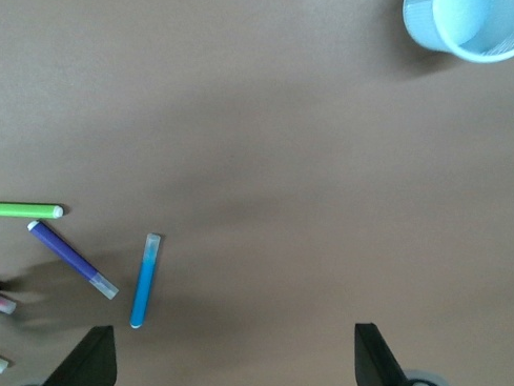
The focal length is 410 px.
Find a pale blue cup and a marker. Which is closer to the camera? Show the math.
Pale blue cup: pixel (480, 3), depth ≈ 37.1 cm
Marker: pixel (39, 229), depth ≈ 47.7 cm
Compare the depths: 37.1 < 47.7
Closer to the camera: pale blue cup
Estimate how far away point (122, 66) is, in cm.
42.1
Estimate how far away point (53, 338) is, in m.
0.54
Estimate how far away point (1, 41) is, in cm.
42.1
